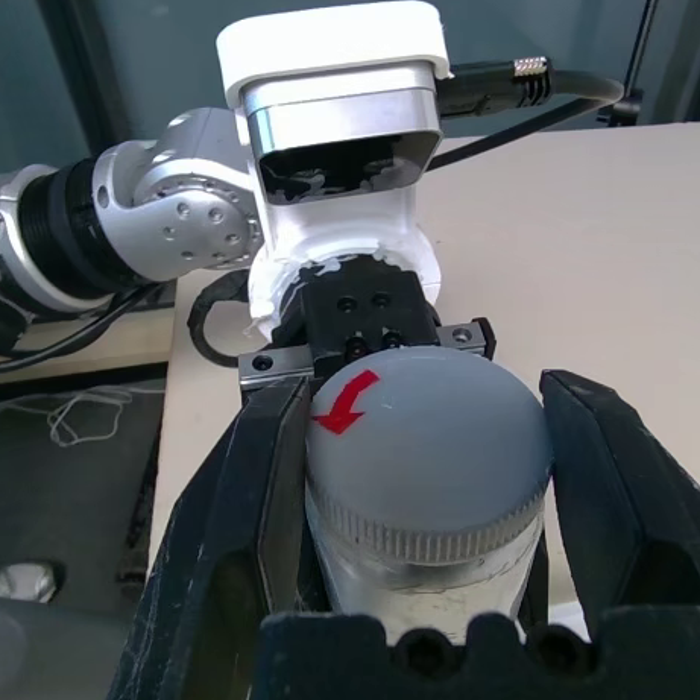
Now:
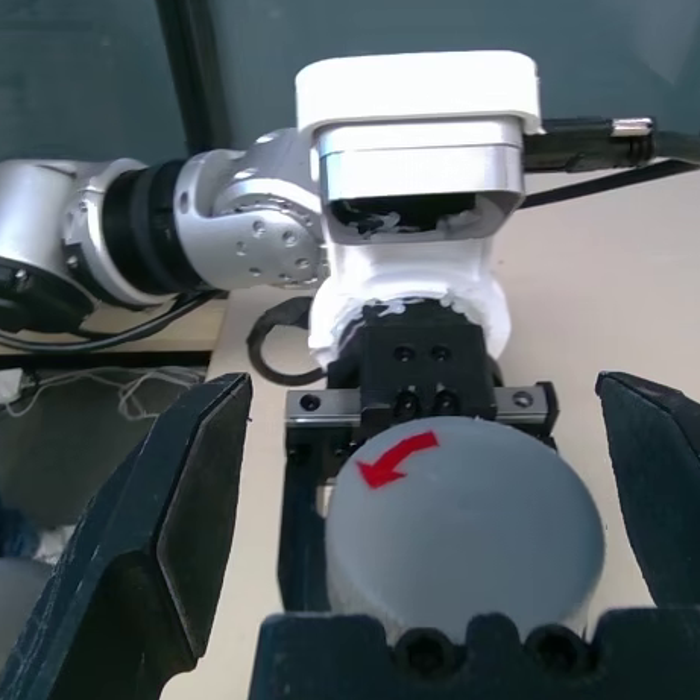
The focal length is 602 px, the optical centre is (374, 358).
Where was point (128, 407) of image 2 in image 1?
[59, 434]
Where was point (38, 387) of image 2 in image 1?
out of view
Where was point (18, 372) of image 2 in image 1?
out of view
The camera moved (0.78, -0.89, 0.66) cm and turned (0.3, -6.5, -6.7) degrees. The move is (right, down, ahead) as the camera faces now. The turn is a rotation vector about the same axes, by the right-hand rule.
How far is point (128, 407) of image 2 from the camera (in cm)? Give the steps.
In image 1: (59, 434)
Lens distortion: small
Without the rotation = (59, 434) rotated by (-0.3, 6.5, 6.7) degrees = (135, 402)
Parallax in x = 135 - 128 = 7 px, too small to triangulate
Depth: about 109.7 cm
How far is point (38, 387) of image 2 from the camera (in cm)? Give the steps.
In image 1: out of view, so can't triangulate
Depth: about 114.4 cm
